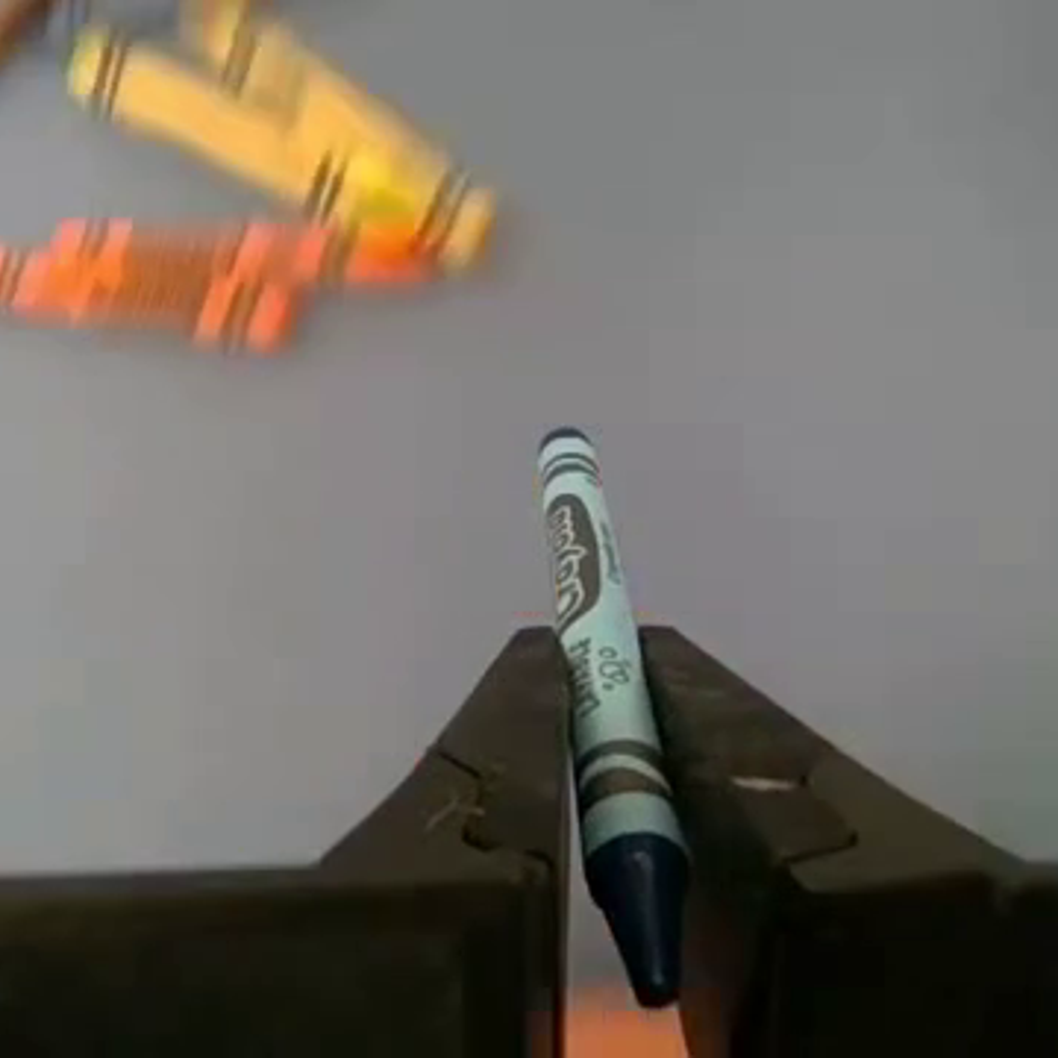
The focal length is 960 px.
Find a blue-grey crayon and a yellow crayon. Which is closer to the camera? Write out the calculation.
Blue-grey crayon: pixel (636, 856), depth ~ 7.7 cm
Yellow crayon: pixel (362, 189), depth ~ 20.6 cm
Compare the depths: 7.7 < 20.6
Closer to the camera: blue-grey crayon
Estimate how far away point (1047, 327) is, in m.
0.182
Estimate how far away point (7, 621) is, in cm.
22.8
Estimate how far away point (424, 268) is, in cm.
20.5
